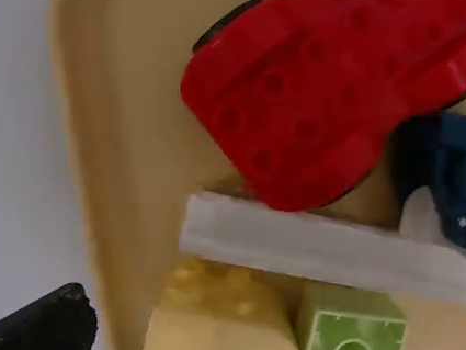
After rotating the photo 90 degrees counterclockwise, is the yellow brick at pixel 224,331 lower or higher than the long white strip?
lower
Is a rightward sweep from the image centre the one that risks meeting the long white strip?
yes
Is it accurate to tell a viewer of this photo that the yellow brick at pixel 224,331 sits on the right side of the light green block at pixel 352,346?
no
